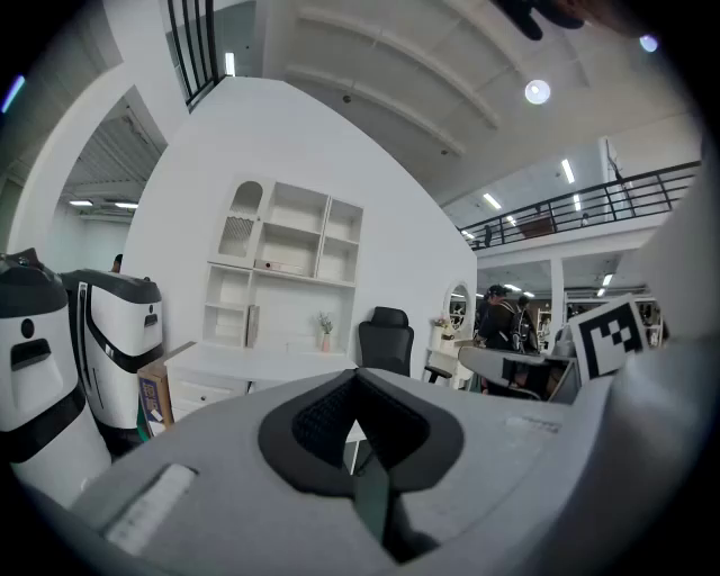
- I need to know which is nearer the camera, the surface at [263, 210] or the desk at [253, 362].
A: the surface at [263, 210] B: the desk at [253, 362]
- B
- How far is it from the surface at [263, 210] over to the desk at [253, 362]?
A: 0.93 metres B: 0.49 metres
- A
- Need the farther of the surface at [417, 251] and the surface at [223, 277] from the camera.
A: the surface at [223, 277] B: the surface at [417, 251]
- B
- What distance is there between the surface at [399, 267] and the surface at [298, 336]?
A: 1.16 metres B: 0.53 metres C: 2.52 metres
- A
